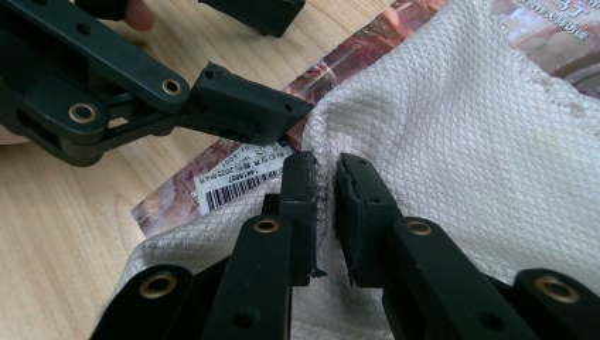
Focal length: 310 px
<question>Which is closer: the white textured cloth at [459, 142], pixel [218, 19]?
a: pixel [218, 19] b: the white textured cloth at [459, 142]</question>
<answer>b: the white textured cloth at [459, 142]</answer>
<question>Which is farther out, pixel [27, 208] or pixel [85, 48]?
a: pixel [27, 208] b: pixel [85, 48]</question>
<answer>a: pixel [27, 208]</answer>
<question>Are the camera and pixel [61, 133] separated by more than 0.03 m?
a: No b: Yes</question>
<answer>b: Yes</answer>
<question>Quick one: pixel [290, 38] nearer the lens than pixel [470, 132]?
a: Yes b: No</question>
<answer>b: No</answer>
